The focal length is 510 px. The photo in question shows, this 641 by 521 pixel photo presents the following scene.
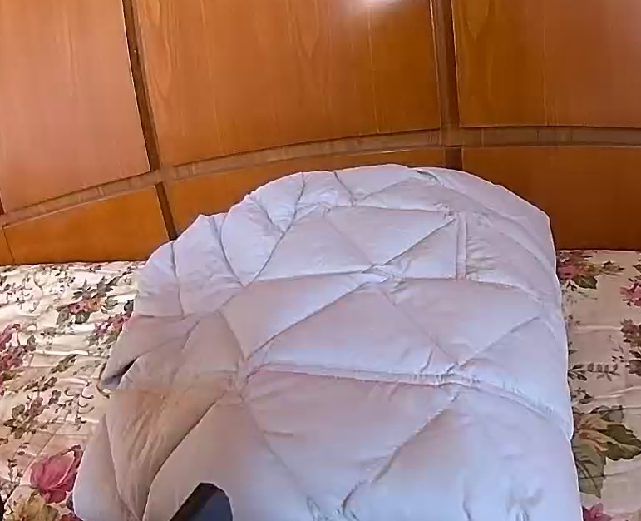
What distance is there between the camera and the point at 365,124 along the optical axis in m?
0.58

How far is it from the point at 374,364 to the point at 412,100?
1.300 feet

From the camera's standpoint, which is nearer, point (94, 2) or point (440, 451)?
point (440, 451)

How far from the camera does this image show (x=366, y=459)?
7.63 inches

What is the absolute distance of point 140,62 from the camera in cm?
62.1

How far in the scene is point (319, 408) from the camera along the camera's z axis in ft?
0.71

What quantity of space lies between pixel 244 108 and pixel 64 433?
0.41 metres

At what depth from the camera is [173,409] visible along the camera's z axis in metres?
0.24

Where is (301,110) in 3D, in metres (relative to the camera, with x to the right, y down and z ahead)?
(-0.028, -0.178, 0.592)

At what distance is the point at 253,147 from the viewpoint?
0.63 meters

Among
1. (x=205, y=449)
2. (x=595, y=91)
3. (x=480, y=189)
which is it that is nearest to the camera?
(x=205, y=449)

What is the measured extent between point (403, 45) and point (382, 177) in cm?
21.4

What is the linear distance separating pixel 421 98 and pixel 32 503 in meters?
0.54

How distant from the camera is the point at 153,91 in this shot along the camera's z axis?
0.63 metres

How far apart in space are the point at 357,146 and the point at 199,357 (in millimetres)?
382

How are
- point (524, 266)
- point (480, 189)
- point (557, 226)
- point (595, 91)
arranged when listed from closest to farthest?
point (524, 266) → point (480, 189) → point (595, 91) → point (557, 226)

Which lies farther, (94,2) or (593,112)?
(94,2)

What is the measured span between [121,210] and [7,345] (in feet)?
0.82

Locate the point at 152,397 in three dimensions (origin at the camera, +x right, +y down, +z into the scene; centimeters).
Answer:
(-9.3, 6.9, 26.0)

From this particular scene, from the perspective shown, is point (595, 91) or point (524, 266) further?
point (595, 91)

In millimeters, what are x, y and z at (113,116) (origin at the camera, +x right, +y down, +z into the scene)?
(-297, -207, 664)

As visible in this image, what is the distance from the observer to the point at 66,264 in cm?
75.6

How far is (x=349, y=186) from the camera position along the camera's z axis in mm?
396
